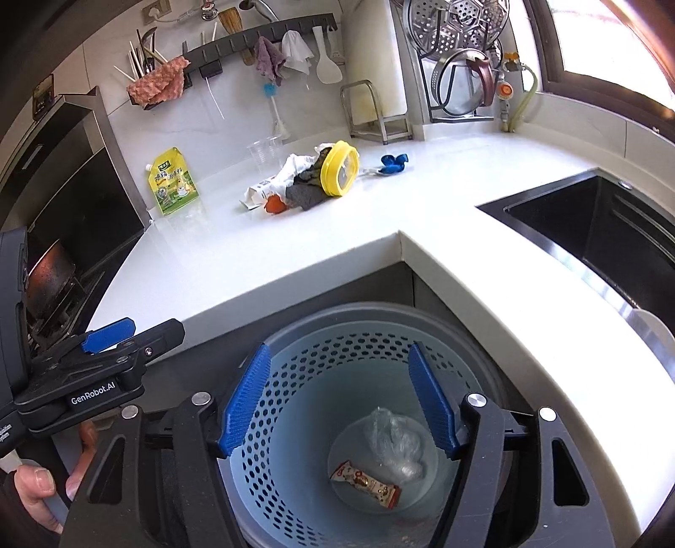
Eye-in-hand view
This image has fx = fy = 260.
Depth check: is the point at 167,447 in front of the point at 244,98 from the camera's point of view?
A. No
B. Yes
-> B. Yes
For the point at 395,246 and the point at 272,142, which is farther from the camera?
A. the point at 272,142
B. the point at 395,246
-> A. the point at 272,142
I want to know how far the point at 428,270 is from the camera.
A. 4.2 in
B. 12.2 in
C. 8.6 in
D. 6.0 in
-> C. 8.6 in
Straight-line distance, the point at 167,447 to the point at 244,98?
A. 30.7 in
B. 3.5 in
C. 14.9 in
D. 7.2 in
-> A. 30.7 in
